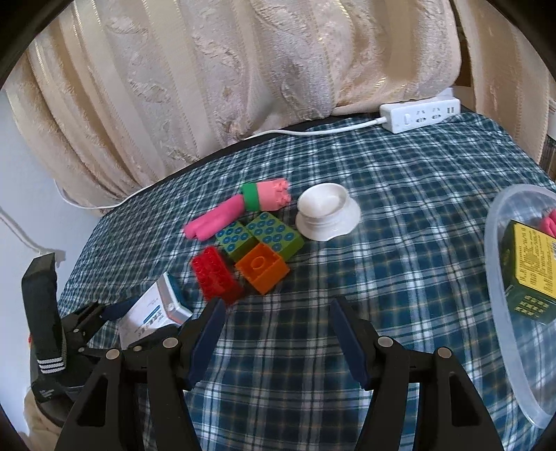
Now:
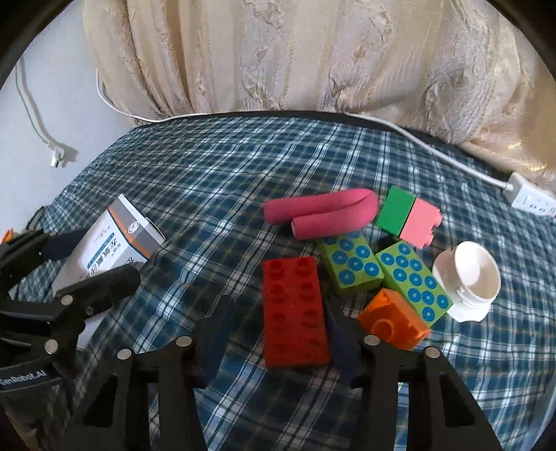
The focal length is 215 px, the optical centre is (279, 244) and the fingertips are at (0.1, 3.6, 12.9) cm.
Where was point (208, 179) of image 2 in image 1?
[161, 232]
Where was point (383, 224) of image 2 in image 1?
[249, 209]
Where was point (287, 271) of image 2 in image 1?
[202, 259]
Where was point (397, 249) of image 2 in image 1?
[259, 218]
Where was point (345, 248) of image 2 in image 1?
[229, 233]
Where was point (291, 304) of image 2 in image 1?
[209, 274]
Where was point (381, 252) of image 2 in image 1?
[248, 224]
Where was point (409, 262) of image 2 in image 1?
[266, 222]
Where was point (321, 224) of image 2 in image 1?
[211, 227]
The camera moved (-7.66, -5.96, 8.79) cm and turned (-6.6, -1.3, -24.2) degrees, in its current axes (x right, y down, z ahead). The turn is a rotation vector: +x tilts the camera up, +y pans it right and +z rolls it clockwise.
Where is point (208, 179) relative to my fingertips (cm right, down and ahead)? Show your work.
In image 1: (161, 232)
Lens distortion: too large to triangulate
Depth ~ 22.6 cm
Right of the camera ~ -8.0 cm
Down from the camera ~ -7.4 cm
From the fingertips = (right, down, depth) - fingertips = (-8.0, -7.4, 22.6) - (0.1, 3.6, 12.9) = (-8.1, -11.0, 9.7) cm
Between the fingers? no
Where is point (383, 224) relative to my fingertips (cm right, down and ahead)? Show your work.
In image 1: (249, 209)
Lens distortion: too large to triangulate
Depth ~ 13.8 cm
Right of the camera ~ 7.3 cm
Down from the camera ~ -1.4 cm
From the fingertips = (right, down, depth) - fingertips = (7.3, -1.4, 13.8) - (0.1, 3.6, 12.9) = (7.2, -5.0, 0.9) cm
Between the fingers? no
